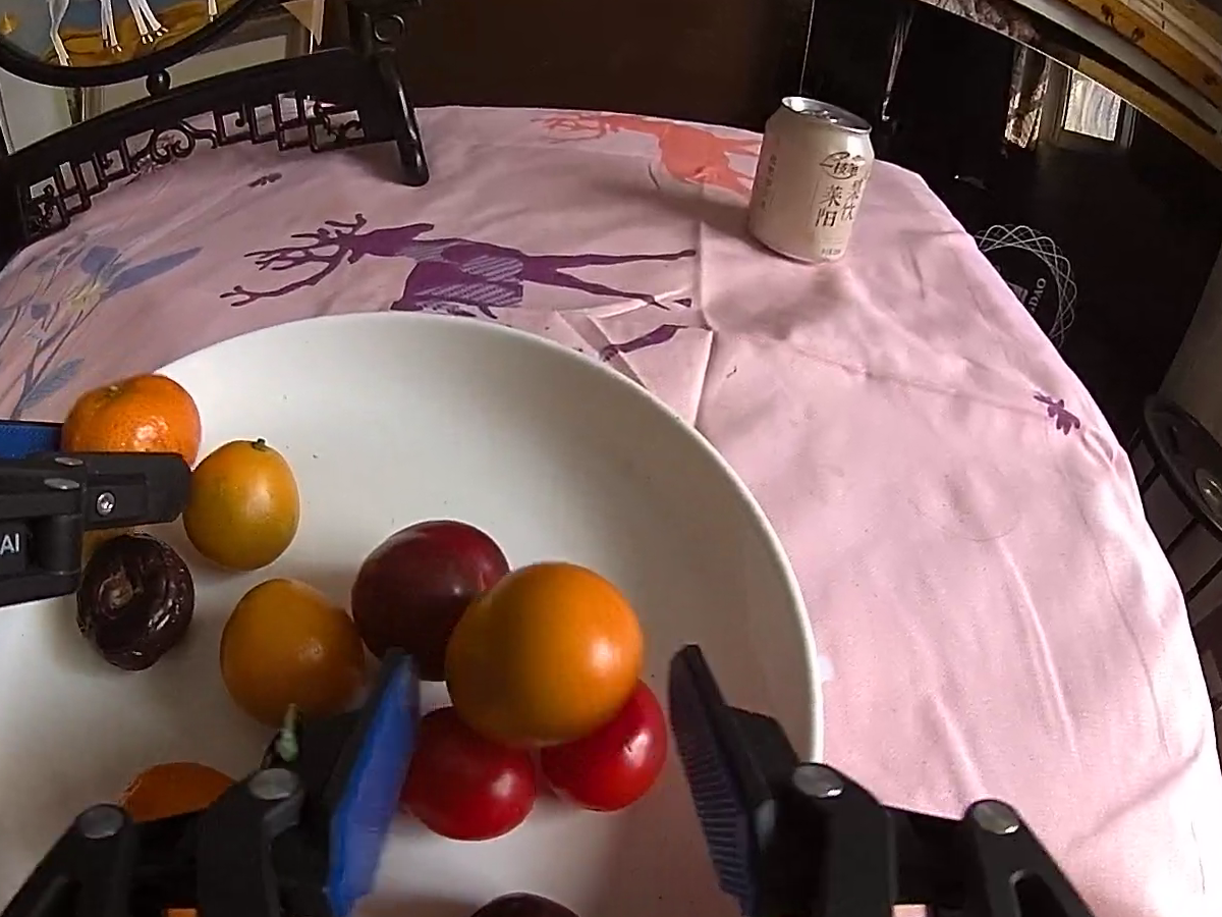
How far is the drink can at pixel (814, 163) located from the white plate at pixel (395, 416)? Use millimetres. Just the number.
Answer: 254
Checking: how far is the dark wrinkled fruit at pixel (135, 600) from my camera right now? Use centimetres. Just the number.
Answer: 14.6
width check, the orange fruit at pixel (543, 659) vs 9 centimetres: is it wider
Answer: No
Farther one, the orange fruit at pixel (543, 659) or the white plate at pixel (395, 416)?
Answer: white plate
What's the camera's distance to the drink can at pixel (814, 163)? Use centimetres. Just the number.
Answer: 27.7
